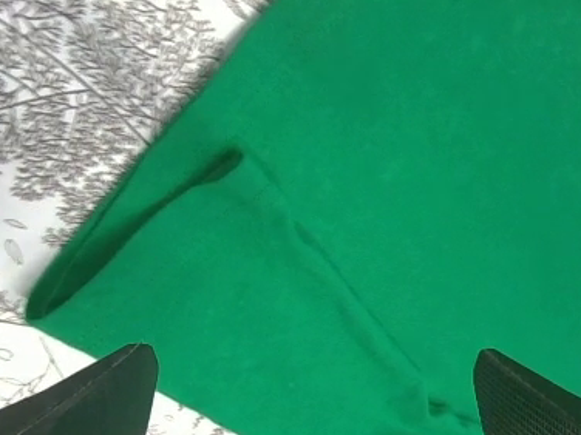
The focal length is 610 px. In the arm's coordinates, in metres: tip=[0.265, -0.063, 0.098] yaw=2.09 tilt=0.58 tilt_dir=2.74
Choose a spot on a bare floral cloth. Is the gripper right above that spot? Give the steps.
Bare floral cloth: at (16, 48)
Spot straight below the gripper: (208, 234)
Error right in the image ≈ -0.046 m
Error up in the image ≈ 0.064 m
Image right, in the arm's axes = (cos(yaw), sin(yaw)) = (cos(2.09), sin(2.09)) = (-0.496, 0.868)
Image up, in the arm's axes = (-sin(yaw), cos(yaw)) = (-0.868, -0.496)
Move = error right * image right + error up * image up = -0.046 * (-0.496, 0.868) + 0.064 * (-0.868, -0.496) = (-0.033, -0.072) m
New position = tip + move = (0.265, -0.063) + (-0.033, -0.072) = (0.232, -0.135) m
Distance to move = sqrt((-0.033)^2 + (-0.072)^2) = 0.079 m
Lined up (within 0.02 m)? 0.079 >= 0.02, so no
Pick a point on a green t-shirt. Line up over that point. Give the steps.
Green t-shirt: at (521, 133)
Spot straight below the gripper: (208, 234)
Error right in the image ≈ 0.138 m
Error up in the image ≈ 0.017 m
Image right, in the arm's axes = (cos(yaw), sin(yaw)) = (cos(2.09), sin(2.09)) = (-0.496, 0.868)
Image up, in the arm's axes = (-sin(yaw), cos(yaw)) = (-0.868, -0.496)
Move = error right * image right + error up * image up = 0.138 * (-0.496, 0.868) + 0.017 * (-0.868, -0.496) = (-0.083, 0.111) m
New position = tip + move = (0.265, -0.063) + (-0.083, 0.111) = (0.182, 0.048) m
Distance to move = sqrt((-0.083)^2 + 0.111^2) = 0.139 m
Lined up before moving (within 0.02 m)? 0.139 >= 0.02, so no
